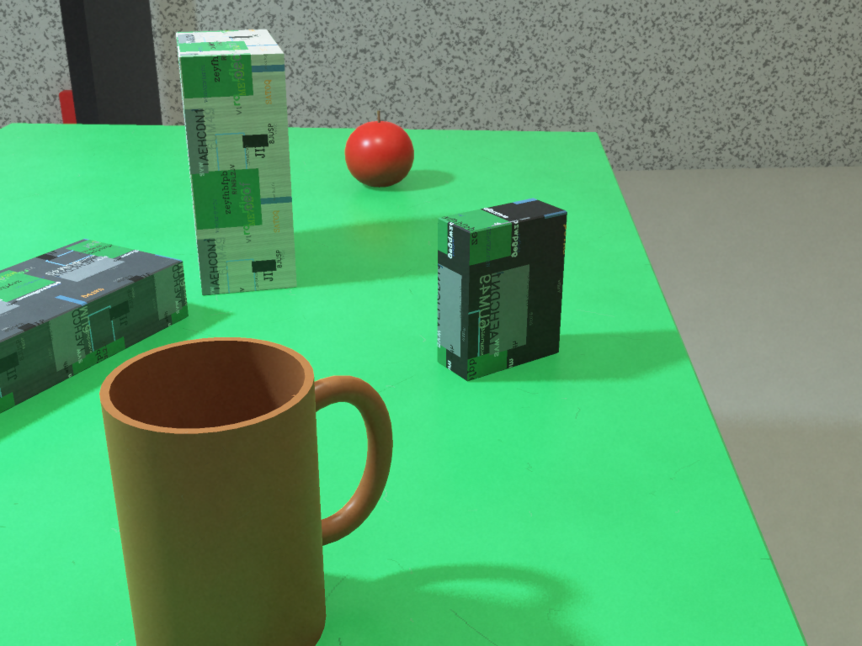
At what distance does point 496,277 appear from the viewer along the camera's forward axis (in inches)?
21.23

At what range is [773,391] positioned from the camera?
1959 millimetres

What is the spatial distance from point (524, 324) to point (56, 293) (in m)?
0.264

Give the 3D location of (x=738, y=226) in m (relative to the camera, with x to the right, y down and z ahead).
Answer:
(0.880, -0.276, 2.883)

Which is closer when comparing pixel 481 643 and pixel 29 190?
pixel 481 643

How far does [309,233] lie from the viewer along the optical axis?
78.4 centimetres

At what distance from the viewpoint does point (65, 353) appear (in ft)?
1.803

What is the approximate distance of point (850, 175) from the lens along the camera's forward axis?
11.100 ft

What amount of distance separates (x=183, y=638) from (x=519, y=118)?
3115 mm

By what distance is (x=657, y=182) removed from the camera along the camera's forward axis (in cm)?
330.2

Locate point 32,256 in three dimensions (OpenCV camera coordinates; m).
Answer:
(-0.290, -0.048, 0.733)

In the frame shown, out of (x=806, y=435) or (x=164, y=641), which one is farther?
(x=806, y=435)

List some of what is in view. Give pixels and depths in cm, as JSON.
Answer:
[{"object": "mug", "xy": [230, 489], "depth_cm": 31.3}]

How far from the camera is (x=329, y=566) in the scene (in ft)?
1.330

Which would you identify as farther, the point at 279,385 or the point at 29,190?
the point at 29,190

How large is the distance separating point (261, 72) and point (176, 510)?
1.219 feet

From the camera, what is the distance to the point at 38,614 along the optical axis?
379 mm

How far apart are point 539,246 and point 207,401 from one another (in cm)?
23.7
